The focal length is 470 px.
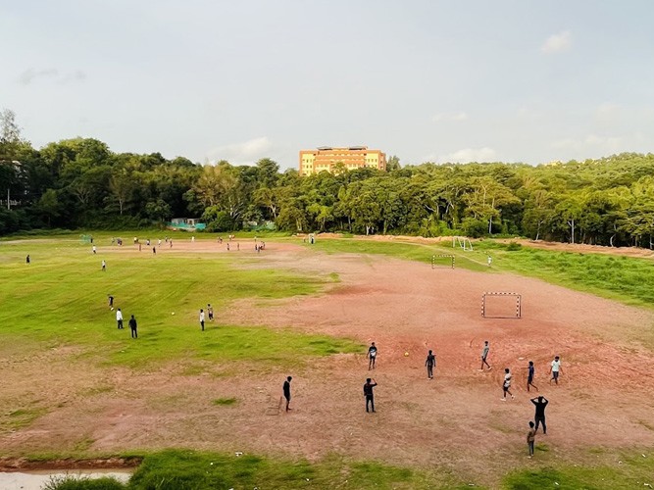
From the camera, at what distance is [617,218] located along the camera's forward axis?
224 feet

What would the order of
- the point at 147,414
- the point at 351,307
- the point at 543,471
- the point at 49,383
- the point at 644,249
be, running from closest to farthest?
1. the point at 543,471
2. the point at 147,414
3. the point at 49,383
4. the point at 351,307
5. the point at 644,249

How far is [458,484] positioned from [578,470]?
12.3 feet

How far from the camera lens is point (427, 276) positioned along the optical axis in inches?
1886

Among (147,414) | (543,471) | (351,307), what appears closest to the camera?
(543,471)

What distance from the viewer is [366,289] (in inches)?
1618

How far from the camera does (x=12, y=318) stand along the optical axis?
30.9 metres

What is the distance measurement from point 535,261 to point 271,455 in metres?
52.1

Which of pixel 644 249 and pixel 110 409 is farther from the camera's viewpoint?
pixel 644 249

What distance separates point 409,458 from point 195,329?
719 inches

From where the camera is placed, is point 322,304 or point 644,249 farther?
point 644,249

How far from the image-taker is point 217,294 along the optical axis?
1542 inches

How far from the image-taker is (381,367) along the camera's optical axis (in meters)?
22.7

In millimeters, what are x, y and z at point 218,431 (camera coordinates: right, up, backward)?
(-3670, -6312, -15902)

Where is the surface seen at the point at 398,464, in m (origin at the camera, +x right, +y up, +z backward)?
(2.11, -6.46, -13.77)

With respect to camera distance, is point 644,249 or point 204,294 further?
point 644,249

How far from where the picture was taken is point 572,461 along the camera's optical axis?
547 inches

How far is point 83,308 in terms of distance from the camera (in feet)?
112

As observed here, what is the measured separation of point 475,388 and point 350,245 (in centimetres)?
5893

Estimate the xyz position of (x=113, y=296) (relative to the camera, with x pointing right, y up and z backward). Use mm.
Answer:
(-16886, -4085, -37407)

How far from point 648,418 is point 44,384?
24071 mm

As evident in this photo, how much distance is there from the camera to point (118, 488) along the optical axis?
1227cm

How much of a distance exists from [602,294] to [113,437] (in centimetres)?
3869
